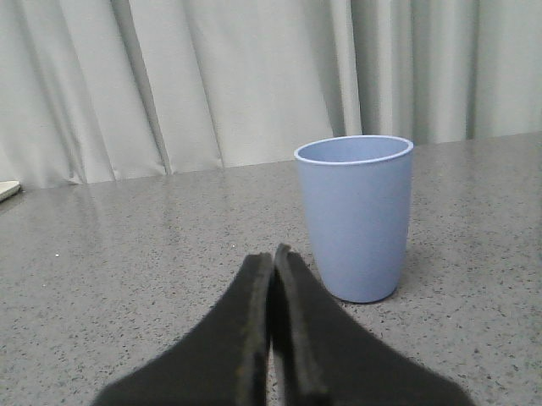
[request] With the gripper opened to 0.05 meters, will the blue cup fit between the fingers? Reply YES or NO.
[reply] NO.
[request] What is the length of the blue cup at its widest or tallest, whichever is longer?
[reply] It's 0.122 meters long.
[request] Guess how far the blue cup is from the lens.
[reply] That's 0.257 meters.
